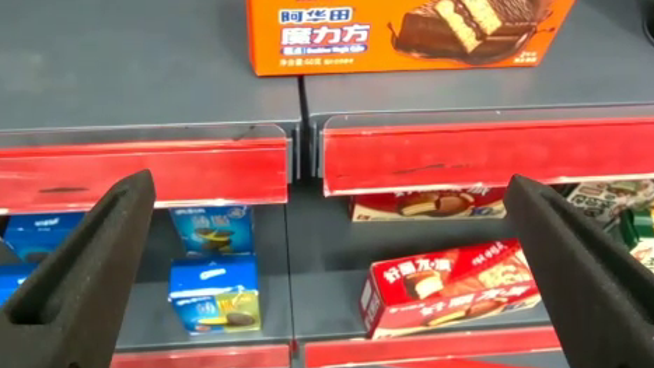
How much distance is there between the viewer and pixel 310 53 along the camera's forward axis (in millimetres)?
275

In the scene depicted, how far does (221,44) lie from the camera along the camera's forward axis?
1.014 ft

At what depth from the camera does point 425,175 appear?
0.280 m

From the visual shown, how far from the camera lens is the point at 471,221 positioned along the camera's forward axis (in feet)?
2.339

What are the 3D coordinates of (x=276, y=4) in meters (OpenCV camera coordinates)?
(-0.028, -0.097, 0.248)

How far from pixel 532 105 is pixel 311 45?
0.443 feet

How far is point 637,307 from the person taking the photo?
8.4 cm

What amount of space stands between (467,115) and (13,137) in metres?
0.261

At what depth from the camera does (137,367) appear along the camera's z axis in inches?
22.32

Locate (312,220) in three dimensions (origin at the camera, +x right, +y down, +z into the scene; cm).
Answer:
(-2.3, 5.6, 69.3)

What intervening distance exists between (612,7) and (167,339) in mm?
572

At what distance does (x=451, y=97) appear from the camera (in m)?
0.280

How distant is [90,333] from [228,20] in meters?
0.286

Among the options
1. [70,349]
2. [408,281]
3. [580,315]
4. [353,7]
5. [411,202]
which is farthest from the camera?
[411,202]

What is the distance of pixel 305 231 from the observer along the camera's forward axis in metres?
0.682

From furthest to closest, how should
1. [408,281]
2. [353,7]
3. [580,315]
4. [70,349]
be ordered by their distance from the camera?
1. [408,281]
2. [353,7]
3. [580,315]
4. [70,349]

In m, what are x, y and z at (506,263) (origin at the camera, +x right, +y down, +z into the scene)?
(0.212, 0.096, 0.553)

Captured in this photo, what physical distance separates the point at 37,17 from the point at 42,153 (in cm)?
11.9

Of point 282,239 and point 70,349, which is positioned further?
point 282,239

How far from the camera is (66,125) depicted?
0.838ft

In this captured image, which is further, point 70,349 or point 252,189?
point 252,189

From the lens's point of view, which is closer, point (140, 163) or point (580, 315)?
point (580, 315)

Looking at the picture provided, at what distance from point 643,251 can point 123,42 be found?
58.8cm
